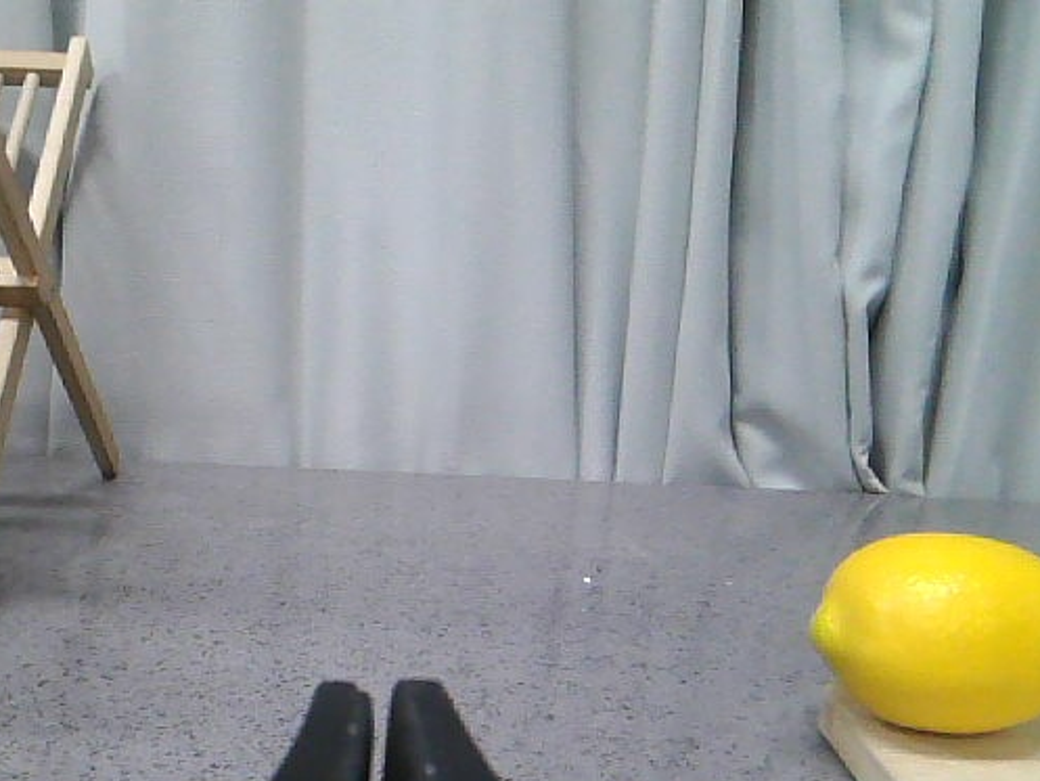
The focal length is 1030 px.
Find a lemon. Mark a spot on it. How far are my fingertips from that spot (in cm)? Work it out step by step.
Where the fingertips would meet: pixel (378, 753), depth: about 11.6 cm
Lemon: pixel (932, 622), depth: about 31.8 cm
Forward = object depth - fingertip depth = 31.8 - 11.6 = 20.2 cm
Right of the fingertips: about 16.8 cm
Down from the fingertips: about 1.7 cm
Straight-line distance = sqrt(forward^2 + right^2 + down^2) = sqrt(20.2^2 + 16.8^2 + 1.7^2) = 26.3 cm
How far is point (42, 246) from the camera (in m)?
0.546
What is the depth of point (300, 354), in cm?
73.8
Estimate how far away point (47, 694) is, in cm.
39.5
